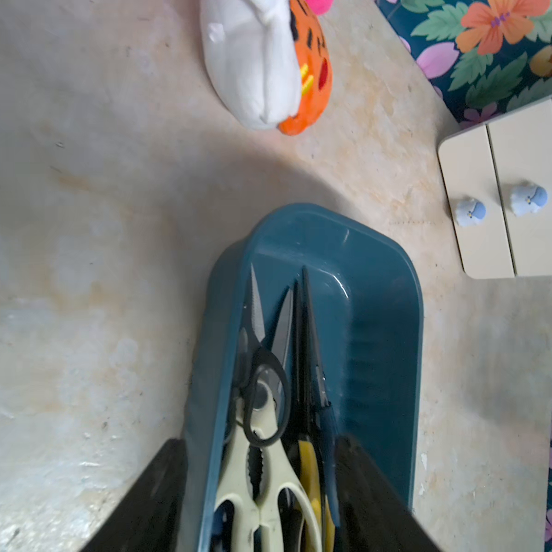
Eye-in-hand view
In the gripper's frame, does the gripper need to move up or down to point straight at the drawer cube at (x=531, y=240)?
down
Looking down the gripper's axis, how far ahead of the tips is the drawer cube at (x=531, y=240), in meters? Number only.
0.263
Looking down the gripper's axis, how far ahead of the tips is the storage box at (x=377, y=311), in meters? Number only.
0.153
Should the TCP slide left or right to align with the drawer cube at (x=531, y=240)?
right
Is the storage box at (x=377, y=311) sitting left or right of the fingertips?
right
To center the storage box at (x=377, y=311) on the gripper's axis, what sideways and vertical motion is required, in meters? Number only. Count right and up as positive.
[0.092, -0.051]
